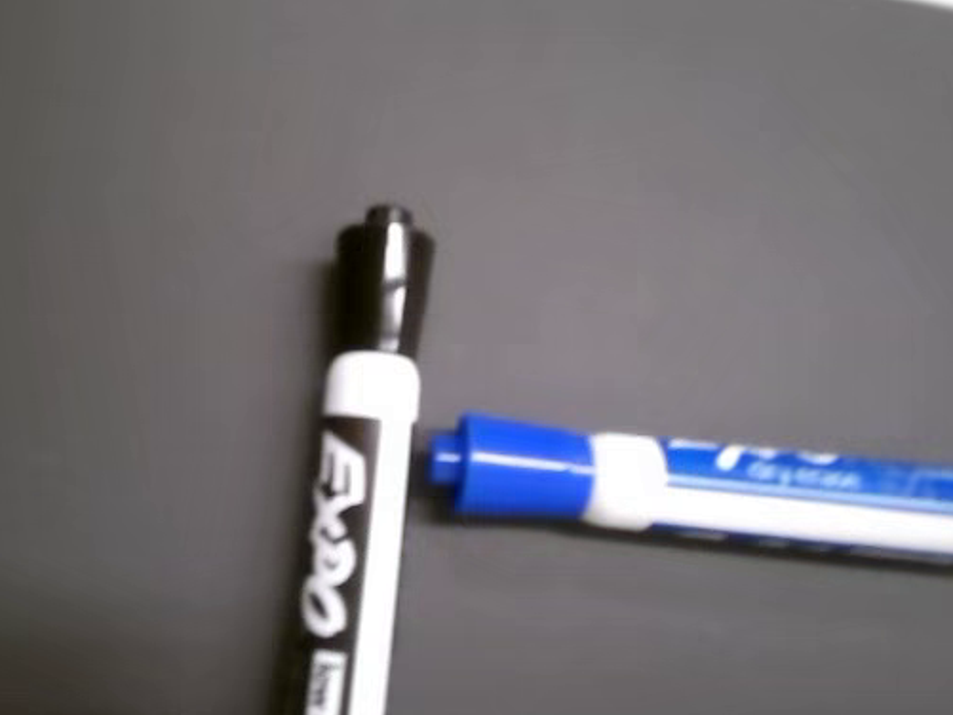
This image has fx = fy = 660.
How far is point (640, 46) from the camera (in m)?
0.15
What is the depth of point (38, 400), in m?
0.13
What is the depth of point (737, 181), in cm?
14.8
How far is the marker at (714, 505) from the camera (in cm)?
12.0
